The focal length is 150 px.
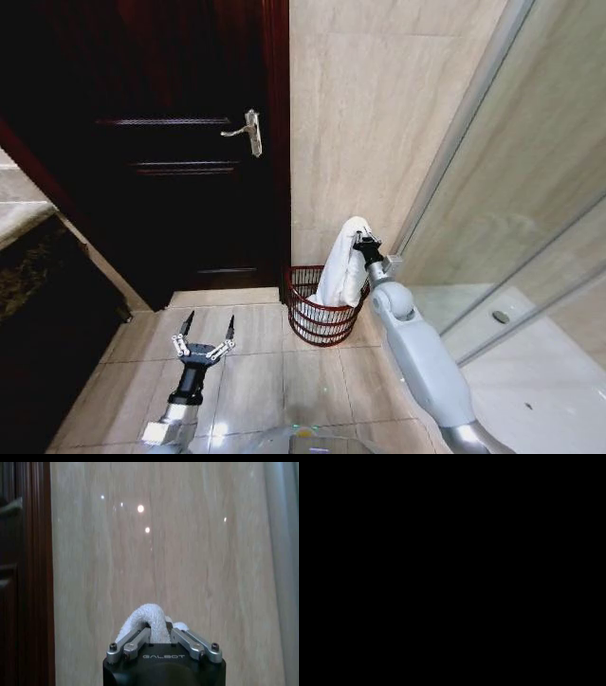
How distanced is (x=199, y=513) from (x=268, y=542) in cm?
15.5

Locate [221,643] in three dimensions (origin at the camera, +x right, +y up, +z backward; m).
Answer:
(0.149, -0.104, -0.320)

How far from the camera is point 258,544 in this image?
0.33 meters

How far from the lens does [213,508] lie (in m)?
0.34

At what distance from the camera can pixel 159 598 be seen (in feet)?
1.10

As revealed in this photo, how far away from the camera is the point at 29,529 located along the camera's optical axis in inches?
13.94

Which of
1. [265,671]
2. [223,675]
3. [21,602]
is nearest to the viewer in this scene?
[223,675]

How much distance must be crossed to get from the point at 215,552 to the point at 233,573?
4.9 centimetres

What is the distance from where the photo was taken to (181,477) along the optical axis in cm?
34.8

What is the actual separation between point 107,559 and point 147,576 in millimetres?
96

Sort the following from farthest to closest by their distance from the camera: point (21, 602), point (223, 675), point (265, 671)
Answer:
1. point (21, 602)
2. point (265, 671)
3. point (223, 675)

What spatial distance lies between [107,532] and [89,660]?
22.1 centimetres

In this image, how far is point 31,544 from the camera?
0.35 m

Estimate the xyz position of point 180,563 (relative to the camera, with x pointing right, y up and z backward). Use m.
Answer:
(0.065, 0.024, -0.337)

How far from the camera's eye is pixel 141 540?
0.35 metres

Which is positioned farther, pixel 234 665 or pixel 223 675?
pixel 234 665

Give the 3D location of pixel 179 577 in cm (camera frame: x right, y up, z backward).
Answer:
(6.3, 0.0, -33.5)

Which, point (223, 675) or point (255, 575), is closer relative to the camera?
point (223, 675)

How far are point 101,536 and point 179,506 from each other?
18.5cm

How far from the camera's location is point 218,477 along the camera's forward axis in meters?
0.34

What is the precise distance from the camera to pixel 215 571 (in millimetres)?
330

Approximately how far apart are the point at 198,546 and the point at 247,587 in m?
0.12
